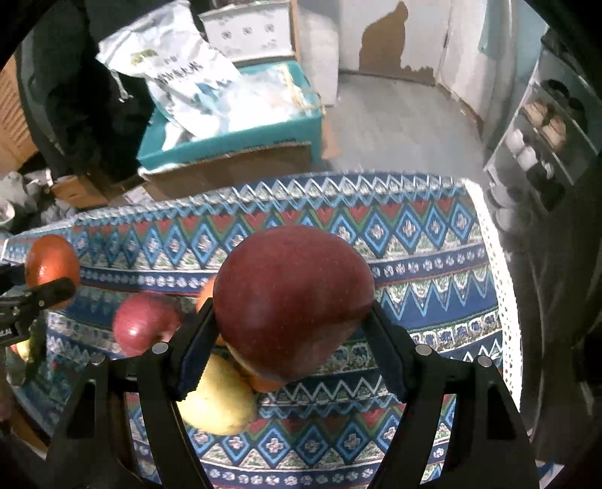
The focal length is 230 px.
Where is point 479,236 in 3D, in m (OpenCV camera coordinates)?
(0.213, -0.008, 0.198)

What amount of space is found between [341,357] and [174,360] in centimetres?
16.1

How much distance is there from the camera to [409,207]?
0.23 metres

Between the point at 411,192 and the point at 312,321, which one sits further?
the point at 411,192

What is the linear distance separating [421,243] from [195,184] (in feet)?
1.36

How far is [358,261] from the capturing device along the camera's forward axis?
0.09 meters

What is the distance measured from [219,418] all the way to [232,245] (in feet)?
0.54

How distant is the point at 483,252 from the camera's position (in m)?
0.19

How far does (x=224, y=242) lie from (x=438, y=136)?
1.09 meters

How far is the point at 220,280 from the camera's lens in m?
0.10

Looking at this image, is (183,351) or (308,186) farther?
(308,186)

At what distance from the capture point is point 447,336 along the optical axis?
0.572 feet

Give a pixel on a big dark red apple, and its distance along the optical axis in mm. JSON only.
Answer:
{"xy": [292, 301], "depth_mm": 82}

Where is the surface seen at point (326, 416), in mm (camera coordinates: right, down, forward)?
(32, 155, 163)

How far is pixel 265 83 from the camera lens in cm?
33.2

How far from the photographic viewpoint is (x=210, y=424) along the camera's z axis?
0.12 meters

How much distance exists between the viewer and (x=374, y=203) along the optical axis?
0.23 metres

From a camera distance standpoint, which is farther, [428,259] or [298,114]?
[298,114]
